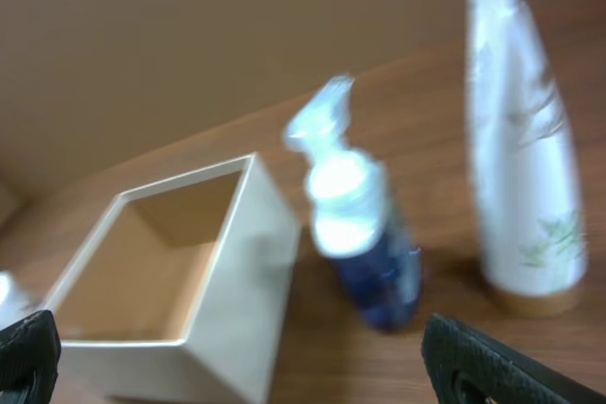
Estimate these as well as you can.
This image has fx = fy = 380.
With fingertips that can travel 10 centimeters in a straight line, would the gripper fail to reach the white Pantene tube near (525, 180)? Yes or no?

Yes

From the camera's view, to reach the blue bottle near (361, 235), which way must the white Pantene tube near (525, 180) travel horizontally?

left

Would the fingertips overshoot the blue bottle near (361, 235) if the gripper advanced 24 centimeters? Yes or no?

Yes

